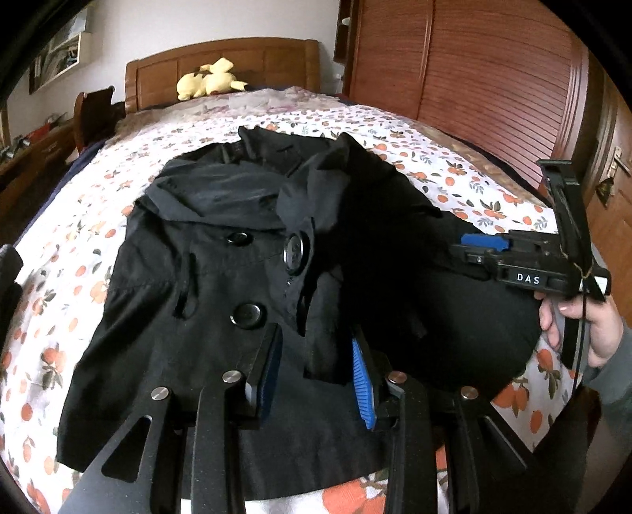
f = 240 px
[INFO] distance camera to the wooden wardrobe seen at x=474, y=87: 621 mm
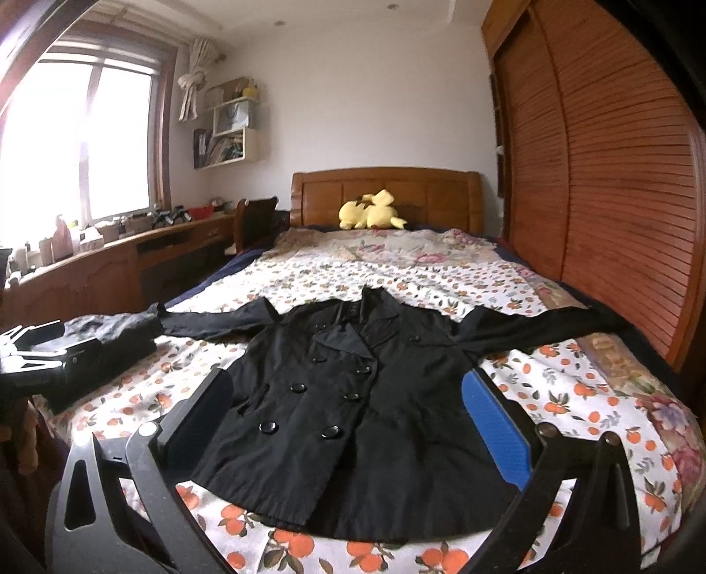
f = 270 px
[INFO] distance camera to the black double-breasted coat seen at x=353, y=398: 397 mm
